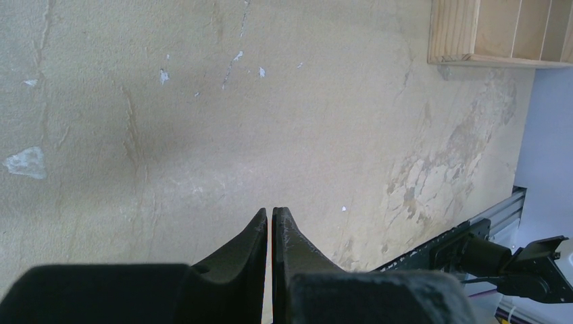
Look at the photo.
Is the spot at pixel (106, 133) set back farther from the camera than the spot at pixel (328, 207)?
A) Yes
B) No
B
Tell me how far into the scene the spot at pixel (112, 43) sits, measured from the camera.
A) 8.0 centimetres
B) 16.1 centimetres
B
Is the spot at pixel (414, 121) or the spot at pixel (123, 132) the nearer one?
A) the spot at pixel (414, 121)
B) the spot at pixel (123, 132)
B
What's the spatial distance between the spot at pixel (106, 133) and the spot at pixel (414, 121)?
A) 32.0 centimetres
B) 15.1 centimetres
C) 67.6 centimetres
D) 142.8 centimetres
A
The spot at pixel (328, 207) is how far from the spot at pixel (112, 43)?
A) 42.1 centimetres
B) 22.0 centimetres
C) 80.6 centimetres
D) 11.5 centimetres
B
